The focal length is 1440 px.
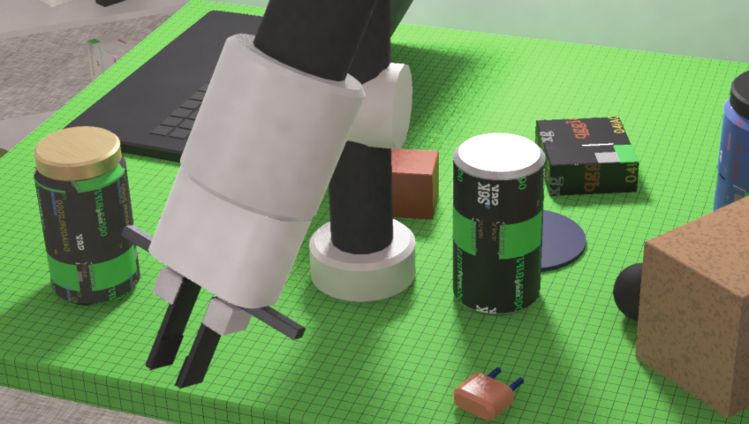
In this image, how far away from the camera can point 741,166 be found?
107.0 cm

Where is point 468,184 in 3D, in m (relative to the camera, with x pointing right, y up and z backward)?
(0.066, 0.020, -1.018)

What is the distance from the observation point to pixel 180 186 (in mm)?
704

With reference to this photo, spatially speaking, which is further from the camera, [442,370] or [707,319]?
[442,370]

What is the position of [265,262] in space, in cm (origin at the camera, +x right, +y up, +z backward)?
(-5.2, -2.4, -69.3)

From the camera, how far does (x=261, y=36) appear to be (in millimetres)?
681

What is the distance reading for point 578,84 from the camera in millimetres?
1409

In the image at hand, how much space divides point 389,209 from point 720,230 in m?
0.24

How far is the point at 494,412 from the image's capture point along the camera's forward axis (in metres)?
0.95

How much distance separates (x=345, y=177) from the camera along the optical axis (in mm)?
1051

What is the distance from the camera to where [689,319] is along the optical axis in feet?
3.14

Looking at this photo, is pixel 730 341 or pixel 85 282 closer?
pixel 730 341

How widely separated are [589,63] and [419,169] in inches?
13.64

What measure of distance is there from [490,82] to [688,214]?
30.0 centimetres

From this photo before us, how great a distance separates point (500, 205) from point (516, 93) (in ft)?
1.31

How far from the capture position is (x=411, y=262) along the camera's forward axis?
1092mm

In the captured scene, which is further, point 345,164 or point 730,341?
point 345,164

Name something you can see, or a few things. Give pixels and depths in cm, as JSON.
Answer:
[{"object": "can", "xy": [497, 223], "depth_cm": 102.3}, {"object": "box", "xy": [586, 156], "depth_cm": 121.6}]
